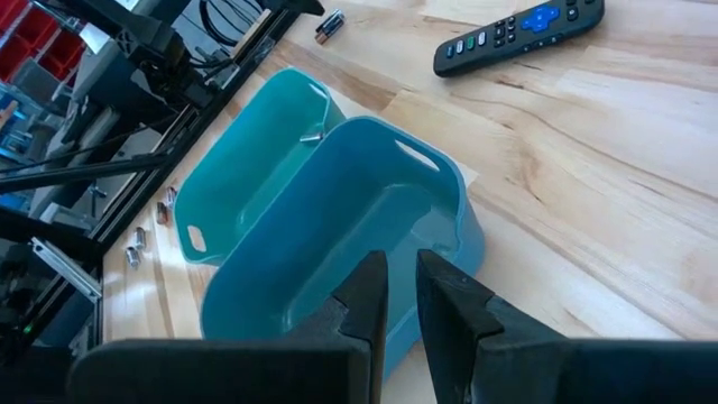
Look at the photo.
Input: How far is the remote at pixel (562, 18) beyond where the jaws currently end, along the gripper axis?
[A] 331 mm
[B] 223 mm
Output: B
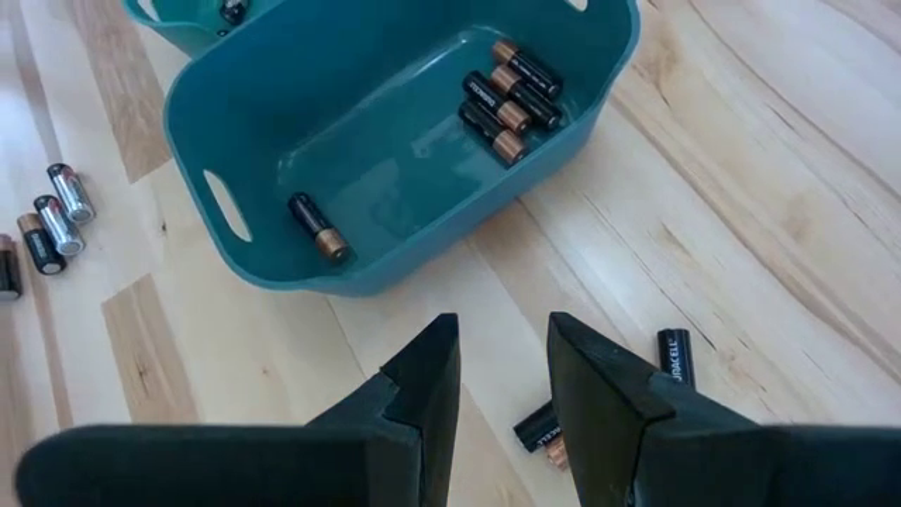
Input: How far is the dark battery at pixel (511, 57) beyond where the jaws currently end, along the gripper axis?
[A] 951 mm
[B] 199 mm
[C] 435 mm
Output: B
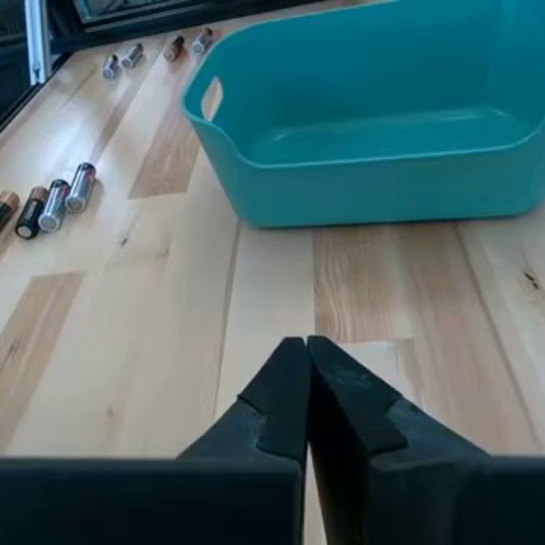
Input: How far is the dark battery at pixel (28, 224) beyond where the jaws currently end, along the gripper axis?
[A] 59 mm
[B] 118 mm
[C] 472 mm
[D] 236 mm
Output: D
